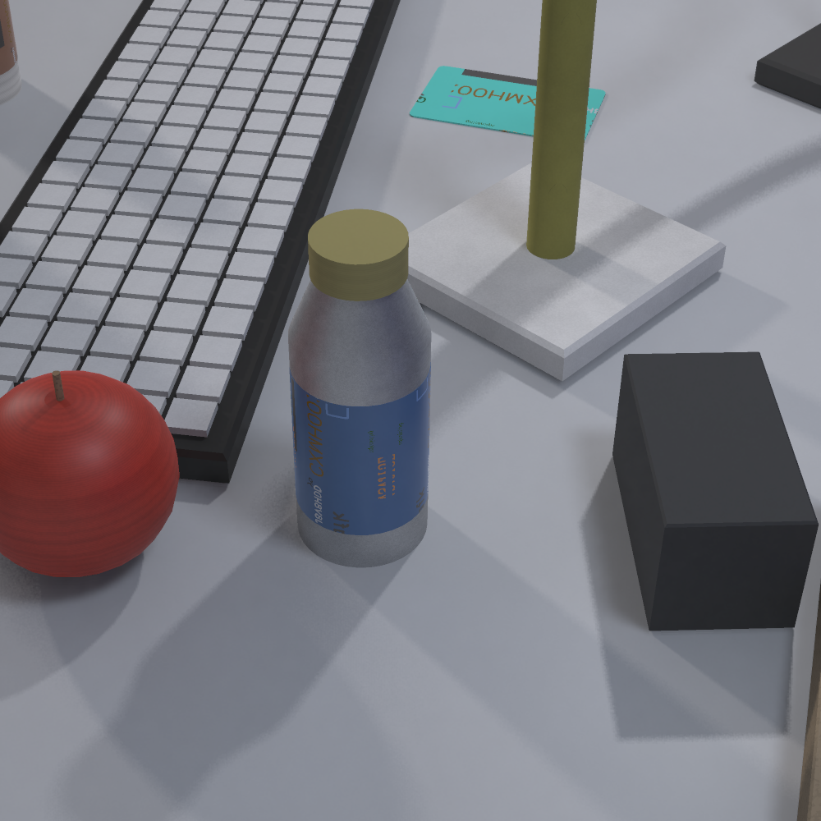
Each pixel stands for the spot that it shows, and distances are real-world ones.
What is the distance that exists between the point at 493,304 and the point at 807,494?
17.2cm

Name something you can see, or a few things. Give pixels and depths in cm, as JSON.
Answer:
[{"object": "box", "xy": [711, 493], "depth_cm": 49.0}, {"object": "card", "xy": [487, 101], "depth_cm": 77.6}]

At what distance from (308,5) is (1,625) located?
0.424 meters

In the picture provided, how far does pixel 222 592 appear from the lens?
1.709 ft

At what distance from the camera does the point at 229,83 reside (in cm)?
75.4

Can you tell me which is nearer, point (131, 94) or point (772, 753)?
point (772, 753)

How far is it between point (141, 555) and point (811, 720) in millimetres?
222

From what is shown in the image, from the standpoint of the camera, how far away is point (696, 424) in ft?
1.691

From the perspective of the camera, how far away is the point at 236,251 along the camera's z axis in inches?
25.58

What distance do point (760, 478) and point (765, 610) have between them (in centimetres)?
4.3

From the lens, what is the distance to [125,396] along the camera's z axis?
507 mm

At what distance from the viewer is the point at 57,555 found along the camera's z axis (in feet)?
1.622

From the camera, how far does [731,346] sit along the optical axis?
62.6cm

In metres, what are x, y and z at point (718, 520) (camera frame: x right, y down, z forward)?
(0.093, 0.033, 0.481)

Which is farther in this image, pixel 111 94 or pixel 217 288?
pixel 111 94

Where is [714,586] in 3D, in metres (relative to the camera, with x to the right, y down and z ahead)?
(0.095, 0.055, 0.496)

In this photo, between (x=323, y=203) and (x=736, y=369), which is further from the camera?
(x=323, y=203)

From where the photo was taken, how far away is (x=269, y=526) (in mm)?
545
